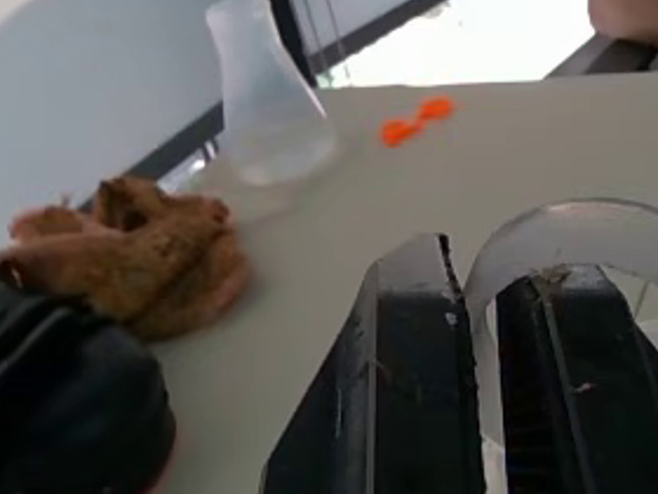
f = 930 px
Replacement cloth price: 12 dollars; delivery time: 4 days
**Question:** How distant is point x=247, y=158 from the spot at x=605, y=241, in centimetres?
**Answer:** 61.8 cm

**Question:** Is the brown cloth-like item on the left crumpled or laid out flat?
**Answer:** The brown cloth-like item is crumpled.

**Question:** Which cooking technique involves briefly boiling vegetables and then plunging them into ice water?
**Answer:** Blanching

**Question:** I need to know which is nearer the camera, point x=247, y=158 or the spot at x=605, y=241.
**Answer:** the spot at x=605, y=241

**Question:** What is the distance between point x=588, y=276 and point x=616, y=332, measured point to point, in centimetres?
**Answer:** 0.9 cm

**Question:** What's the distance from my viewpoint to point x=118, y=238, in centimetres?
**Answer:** 53.7 cm

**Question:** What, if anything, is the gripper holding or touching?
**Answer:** The gripper appears to have a clear, curved, transparent object at its jaws.

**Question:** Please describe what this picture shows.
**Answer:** The picture shows a pale tabletop seen at a tilt, with black gripper jaws beside a clear curved object, a crumpled brown cloth-like item, a translucent flared container, a small orange object and a dark item in the lower left corner.

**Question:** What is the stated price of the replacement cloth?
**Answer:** The stated price of the replacement cloth is 12 dollars.

